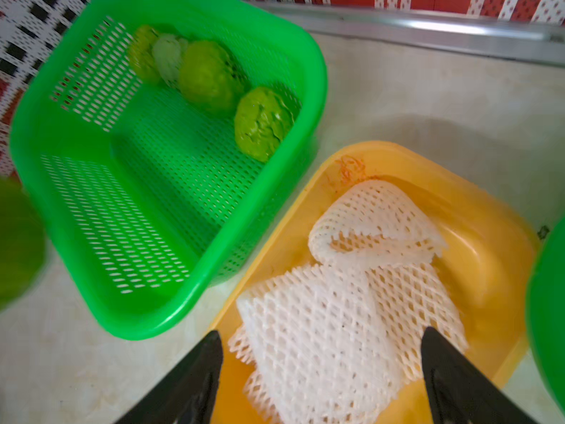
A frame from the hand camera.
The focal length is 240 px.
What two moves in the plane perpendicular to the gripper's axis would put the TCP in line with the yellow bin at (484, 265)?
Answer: Right by 127 mm / down by 29 mm.
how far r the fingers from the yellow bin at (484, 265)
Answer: 156 mm.
